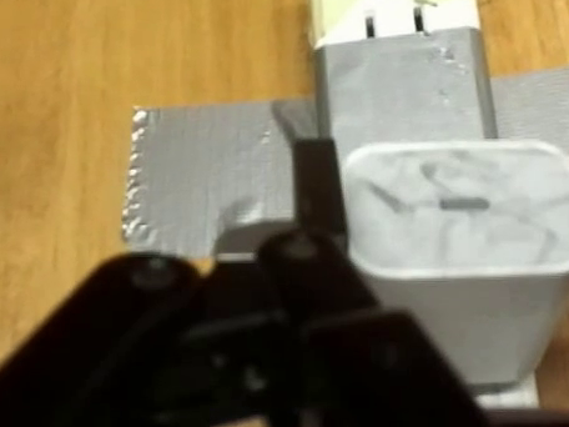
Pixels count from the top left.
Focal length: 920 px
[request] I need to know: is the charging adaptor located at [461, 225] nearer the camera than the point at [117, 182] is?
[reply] yes
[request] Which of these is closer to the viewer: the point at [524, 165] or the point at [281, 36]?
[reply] the point at [524, 165]
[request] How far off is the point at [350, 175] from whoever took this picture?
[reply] 6.2 inches
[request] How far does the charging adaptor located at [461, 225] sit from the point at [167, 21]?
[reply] 6.6 inches
